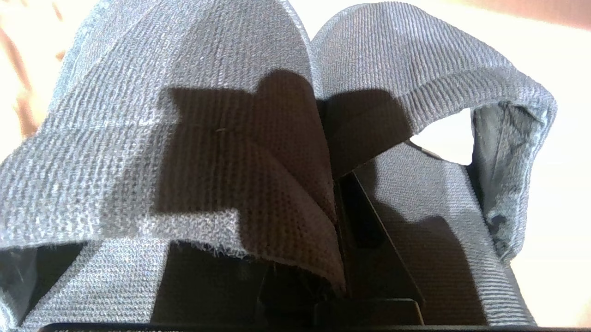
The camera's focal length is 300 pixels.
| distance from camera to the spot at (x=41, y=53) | 17 inches |
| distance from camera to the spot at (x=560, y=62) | 15 inches |
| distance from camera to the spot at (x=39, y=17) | 16 inches |
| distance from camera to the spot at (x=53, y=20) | 16 inches |
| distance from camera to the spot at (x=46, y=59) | 17 inches |
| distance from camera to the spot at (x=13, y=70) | 17 inches |
